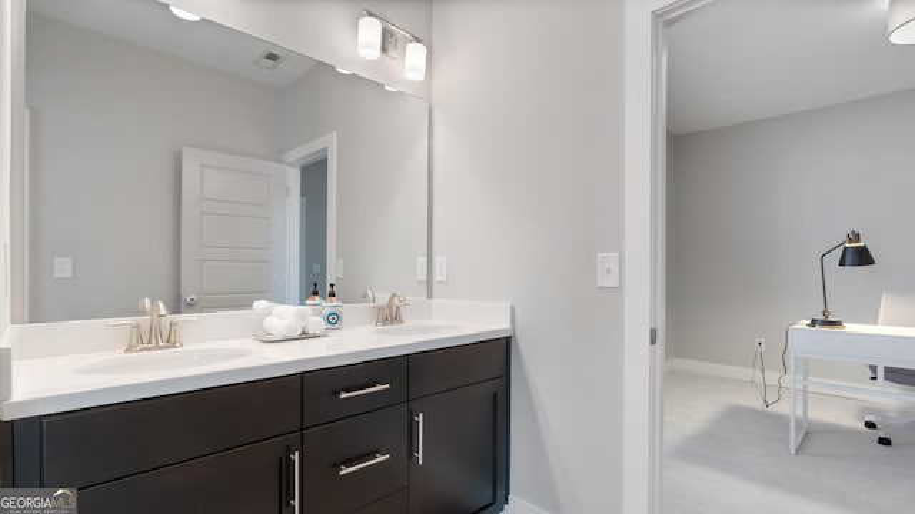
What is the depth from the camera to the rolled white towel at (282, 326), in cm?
155.9
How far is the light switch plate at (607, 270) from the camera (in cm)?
160.7
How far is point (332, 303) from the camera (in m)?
1.834
